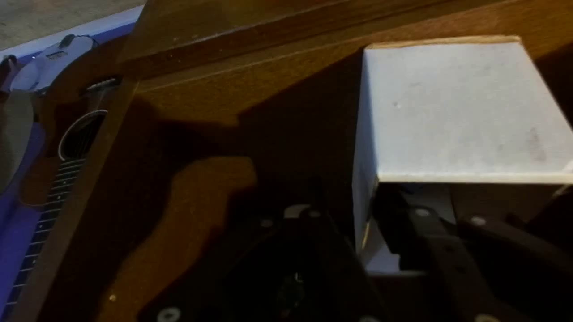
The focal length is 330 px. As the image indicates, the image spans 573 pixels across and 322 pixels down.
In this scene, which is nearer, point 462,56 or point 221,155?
point 462,56

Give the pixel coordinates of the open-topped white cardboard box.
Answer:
(461,112)

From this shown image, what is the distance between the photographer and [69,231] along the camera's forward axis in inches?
6.44

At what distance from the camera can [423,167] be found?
127mm

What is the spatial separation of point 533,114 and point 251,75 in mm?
145

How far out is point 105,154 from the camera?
0.193 m

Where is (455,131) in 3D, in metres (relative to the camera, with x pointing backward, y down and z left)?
(-0.136, -0.013, -0.069)

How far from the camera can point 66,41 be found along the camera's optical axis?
1191mm

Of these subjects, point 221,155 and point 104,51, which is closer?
point 221,155

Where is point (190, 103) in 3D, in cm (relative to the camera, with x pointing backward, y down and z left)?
(-22.4, -4.0, 6.7)

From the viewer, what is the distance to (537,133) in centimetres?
13.0

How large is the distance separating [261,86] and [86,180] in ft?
0.376

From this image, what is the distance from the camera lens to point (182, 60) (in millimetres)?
206

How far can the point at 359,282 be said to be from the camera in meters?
0.083

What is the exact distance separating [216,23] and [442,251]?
175mm

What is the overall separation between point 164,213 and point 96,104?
1.981 ft

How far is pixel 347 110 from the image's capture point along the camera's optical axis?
0.716 ft

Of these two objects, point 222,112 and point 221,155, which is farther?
point 221,155
